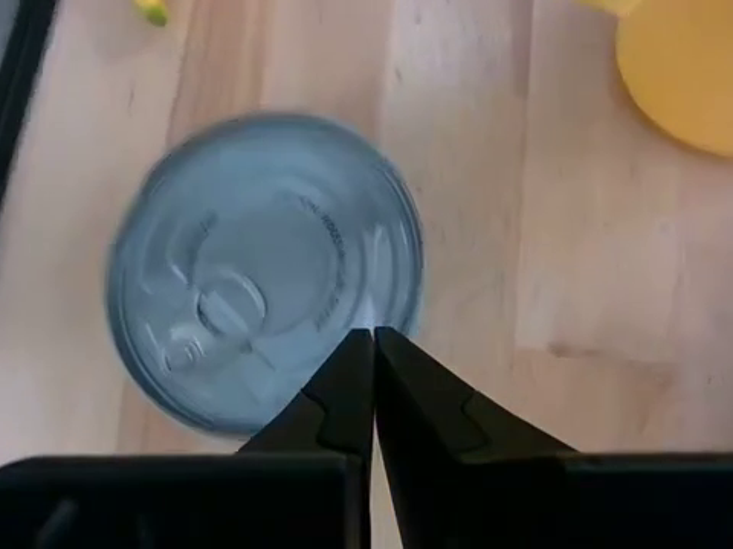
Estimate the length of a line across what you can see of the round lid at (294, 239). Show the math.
True size: about 8.8 cm
Edges: (119, 351), (395, 175)
Size in pixels = sqrt((395 - 119)^2 + (351 - 175)^2) = 327 px
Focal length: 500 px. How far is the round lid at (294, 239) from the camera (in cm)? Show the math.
Distance from the camera = focal length * true size / size in pixels = 500 * 8.8 / 327 = 13.5 cm
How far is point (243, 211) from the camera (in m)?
0.13
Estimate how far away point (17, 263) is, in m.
0.18
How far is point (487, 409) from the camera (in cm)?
6.9
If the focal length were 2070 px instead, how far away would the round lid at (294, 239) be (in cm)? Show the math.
Distance from the camera = focal length * true size / size in pixels = 2070 * 8.8 / 327 = 55.7 cm
